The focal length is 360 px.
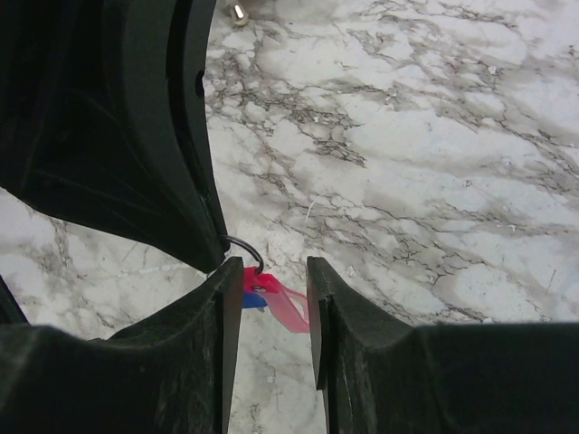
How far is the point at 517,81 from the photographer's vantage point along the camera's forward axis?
1.260 feet

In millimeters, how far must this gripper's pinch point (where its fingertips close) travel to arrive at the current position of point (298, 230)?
224

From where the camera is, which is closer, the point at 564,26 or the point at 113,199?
the point at 113,199

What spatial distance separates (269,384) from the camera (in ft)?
1.040

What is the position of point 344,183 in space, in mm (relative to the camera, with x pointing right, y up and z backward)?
(57, 37, -382)

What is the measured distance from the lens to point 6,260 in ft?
1.488

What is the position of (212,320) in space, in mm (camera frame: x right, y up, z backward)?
(-19, -25, -86)

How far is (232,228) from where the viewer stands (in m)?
0.392

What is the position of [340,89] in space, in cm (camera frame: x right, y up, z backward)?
(6.1, 16.0, -43.8)

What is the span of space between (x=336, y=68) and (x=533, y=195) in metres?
0.270

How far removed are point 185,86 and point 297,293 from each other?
10.24 inches

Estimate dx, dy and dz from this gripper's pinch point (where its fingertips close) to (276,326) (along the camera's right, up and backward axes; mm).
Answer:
(-7, -84, -188)

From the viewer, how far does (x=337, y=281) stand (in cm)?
11.1

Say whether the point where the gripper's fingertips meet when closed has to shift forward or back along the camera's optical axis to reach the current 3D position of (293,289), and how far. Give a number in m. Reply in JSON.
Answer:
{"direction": "forward", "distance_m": 0.198}

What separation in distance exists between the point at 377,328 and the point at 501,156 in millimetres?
349

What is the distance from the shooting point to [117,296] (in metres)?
0.392

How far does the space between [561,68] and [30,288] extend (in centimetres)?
65.6

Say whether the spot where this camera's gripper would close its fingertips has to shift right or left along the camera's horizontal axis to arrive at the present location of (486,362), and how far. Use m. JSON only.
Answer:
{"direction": "right", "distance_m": 0.025}

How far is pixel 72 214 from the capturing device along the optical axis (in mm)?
132

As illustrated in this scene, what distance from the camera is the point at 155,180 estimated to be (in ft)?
0.373

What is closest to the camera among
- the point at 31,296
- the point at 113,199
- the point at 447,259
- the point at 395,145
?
the point at 113,199

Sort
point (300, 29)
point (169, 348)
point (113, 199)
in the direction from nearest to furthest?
1. point (169, 348)
2. point (113, 199)
3. point (300, 29)

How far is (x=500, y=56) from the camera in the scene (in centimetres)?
40.3

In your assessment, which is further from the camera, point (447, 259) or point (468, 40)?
point (468, 40)

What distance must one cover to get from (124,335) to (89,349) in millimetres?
39

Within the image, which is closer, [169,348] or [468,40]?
[169,348]

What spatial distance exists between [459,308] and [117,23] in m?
0.318
